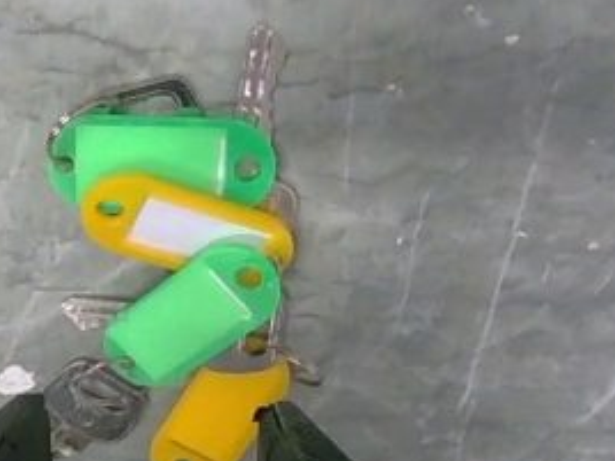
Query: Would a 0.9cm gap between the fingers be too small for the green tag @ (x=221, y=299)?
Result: yes
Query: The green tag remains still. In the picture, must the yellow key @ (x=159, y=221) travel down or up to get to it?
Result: down
